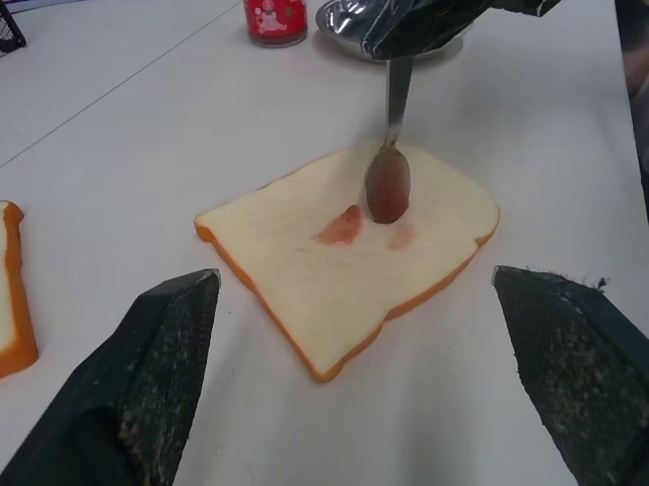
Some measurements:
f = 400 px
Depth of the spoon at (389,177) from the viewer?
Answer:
7.7 inches
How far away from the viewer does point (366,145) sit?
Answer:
9.9 inches
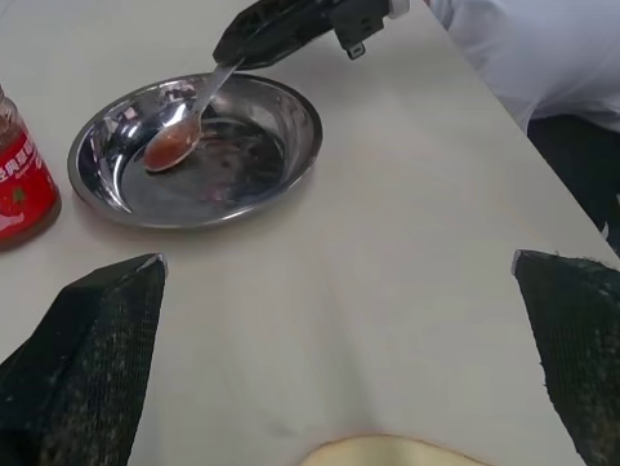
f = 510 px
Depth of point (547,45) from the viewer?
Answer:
26.3 inches
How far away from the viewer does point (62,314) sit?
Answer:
2.7 inches
